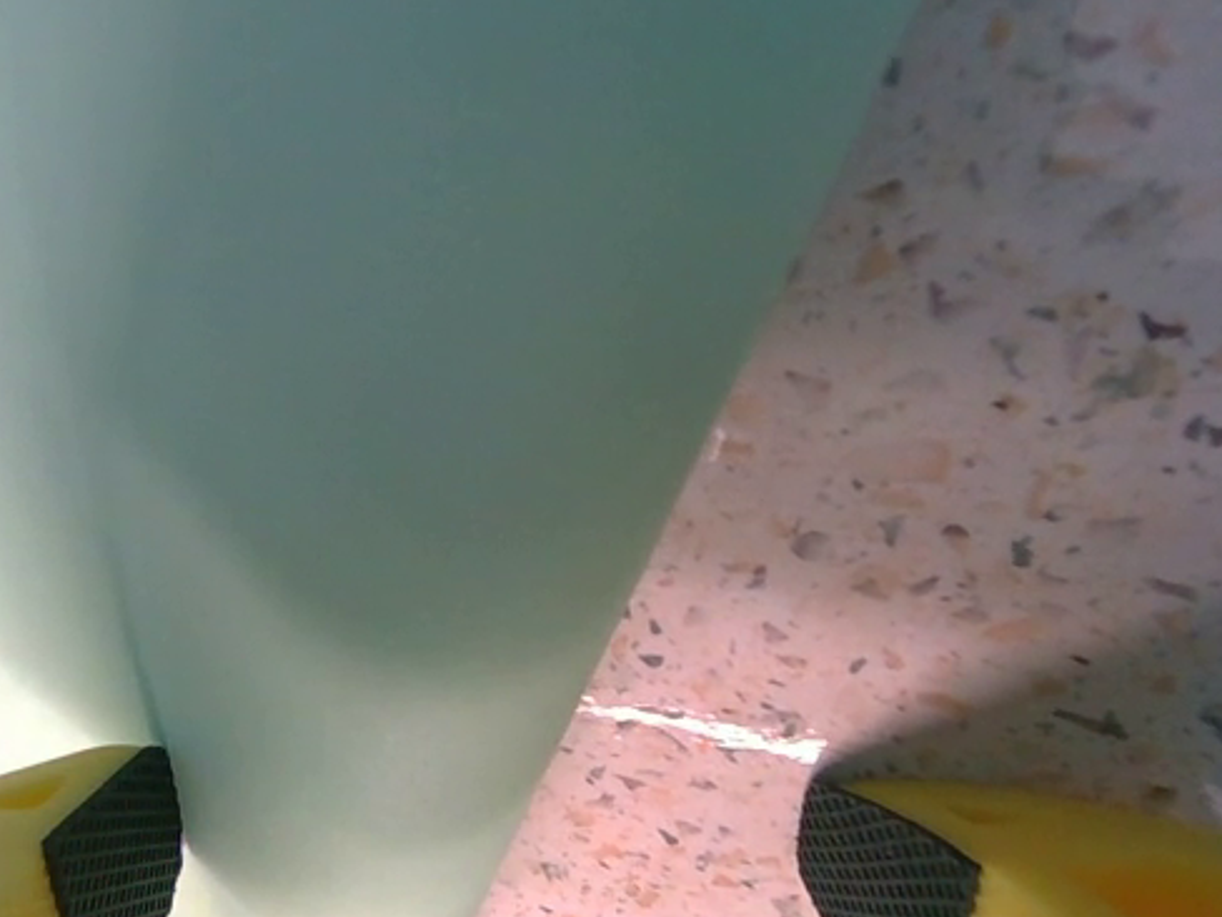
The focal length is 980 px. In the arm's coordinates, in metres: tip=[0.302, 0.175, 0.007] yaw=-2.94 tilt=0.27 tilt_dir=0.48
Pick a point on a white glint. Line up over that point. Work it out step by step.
White glint: at (805, 750)
Where the gripper would land: (518, 762)
Offset right in the image ≈ 0.025 m
Offset up in the image ≈ 0.009 m
Image right, in the arm's axes = (cos(yaw), sin(yaw)) = (cos(-2.94), sin(-2.94)) = (-0.980, -0.200)
Image up, in the arm's axes = (-sin(yaw), cos(yaw)) = (0.200, -0.980)
Move = offset right × image right + offset up × image up = 0.025 × (-0.980, -0.200) + 0.009 × (0.200, -0.980) = (-0.023, -0.014) m
New position = tip + move = (0.302, 0.175) + (-0.023, -0.014) = (0.279, 0.161) m
Length of the move = √((-0.023)² + (-0.014)²) = 0.027 m
Lined up already (within 0.02 m)? 0.027 ≥ 0.02, so no
